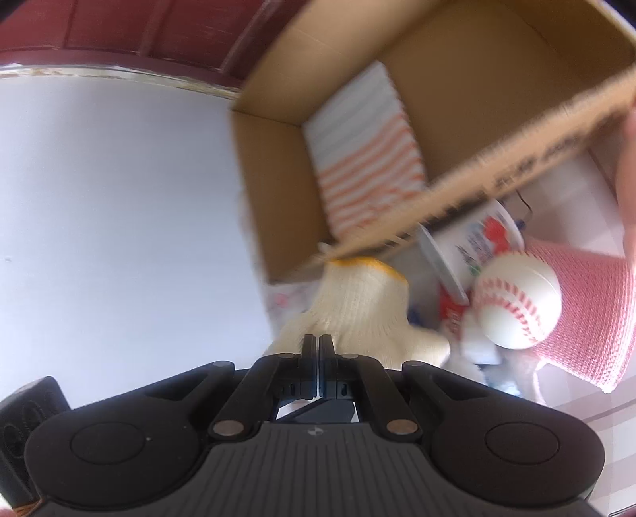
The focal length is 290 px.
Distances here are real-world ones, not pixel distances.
The Euclidean distance from the spot at pixel x=297, y=70 to the spot at pixel x=109, y=332 measures 66 cm.
In this photo, of the spot at pixel x=431, y=132 and the spot at pixel x=191, y=159, the more distant one is the spot at pixel x=191, y=159.
The spot at pixel x=109, y=332 has a depth from the camera of 57 cm.
